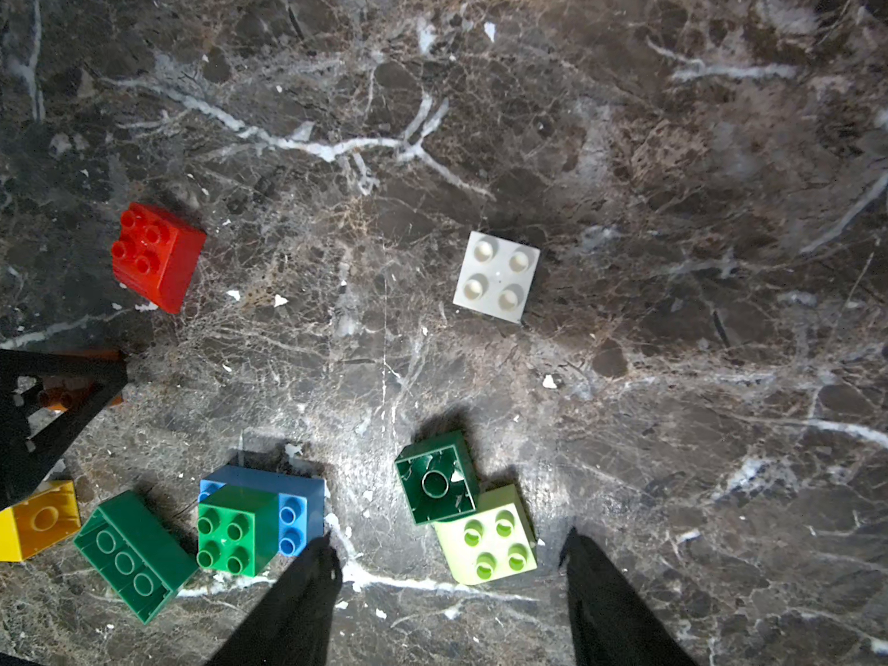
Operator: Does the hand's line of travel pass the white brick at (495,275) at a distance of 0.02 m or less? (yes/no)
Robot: No.
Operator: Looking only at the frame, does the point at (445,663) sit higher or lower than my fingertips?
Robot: Lower.
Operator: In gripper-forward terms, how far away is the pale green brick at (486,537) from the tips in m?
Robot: About 0.062 m.
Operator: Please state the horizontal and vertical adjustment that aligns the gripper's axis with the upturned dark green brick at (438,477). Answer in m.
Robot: 0.005 m to the left, 0.057 m down.
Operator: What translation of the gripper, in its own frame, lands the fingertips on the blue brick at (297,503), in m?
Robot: 0.079 m to the left, 0.078 m down, 0.080 m forward.
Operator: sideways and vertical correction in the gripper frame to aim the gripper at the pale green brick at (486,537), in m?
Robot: 0.019 m to the right, 0.077 m down.
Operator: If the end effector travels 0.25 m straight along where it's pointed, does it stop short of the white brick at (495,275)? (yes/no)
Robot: No.
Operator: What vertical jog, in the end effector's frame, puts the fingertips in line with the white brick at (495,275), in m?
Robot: 0.032 m up.
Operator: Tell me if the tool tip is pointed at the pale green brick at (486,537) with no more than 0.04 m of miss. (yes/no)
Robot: No.
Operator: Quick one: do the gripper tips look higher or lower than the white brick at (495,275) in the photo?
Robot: Lower.
